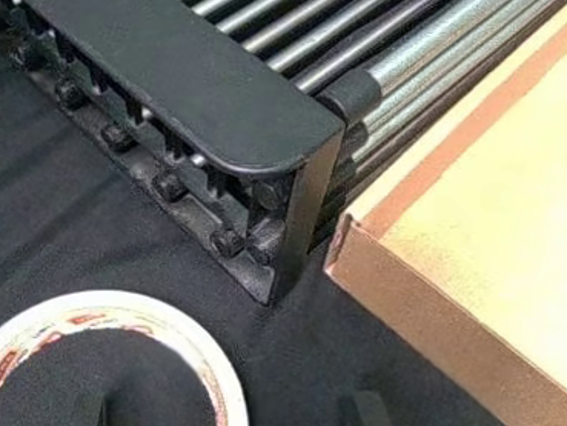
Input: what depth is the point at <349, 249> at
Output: 20.0 cm
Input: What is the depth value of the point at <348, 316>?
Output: 21.2 cm
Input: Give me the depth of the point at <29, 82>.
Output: 26.3 cm
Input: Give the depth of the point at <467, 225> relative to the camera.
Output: 23.8 cm
